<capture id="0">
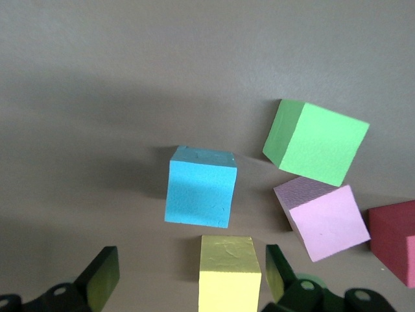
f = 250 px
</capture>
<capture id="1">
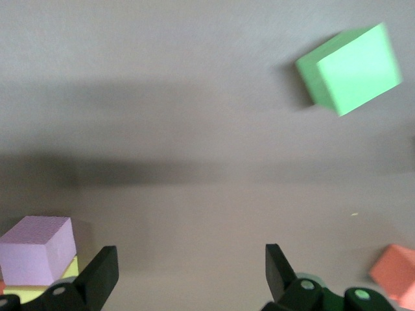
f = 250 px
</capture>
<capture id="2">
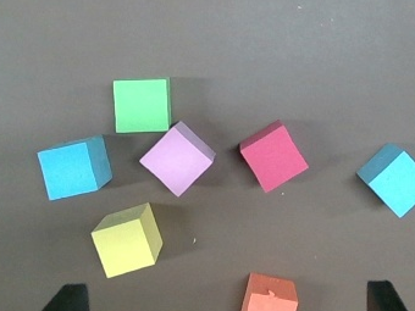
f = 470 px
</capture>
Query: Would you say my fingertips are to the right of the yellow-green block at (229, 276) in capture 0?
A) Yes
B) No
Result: B
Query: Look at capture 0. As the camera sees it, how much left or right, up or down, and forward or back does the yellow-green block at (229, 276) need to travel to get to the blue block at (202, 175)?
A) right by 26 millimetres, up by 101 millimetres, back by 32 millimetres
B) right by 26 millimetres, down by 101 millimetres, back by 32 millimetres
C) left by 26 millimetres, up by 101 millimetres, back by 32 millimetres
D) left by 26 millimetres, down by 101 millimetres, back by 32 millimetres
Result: C
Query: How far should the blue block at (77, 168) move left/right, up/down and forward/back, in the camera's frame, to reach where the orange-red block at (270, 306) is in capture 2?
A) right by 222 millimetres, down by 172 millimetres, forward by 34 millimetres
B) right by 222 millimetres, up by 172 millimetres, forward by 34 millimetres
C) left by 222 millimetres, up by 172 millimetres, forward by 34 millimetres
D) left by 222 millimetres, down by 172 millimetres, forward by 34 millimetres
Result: A
